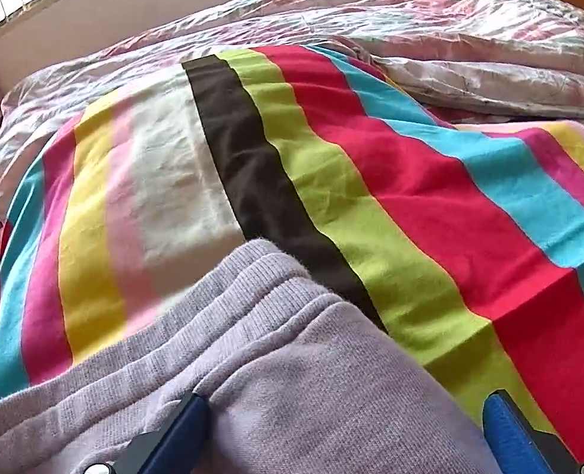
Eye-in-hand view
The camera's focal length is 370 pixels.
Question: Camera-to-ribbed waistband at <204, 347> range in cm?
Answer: roughly 12.6 centimetres

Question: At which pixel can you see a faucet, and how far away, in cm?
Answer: not in frame

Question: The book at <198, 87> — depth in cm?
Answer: not in frame

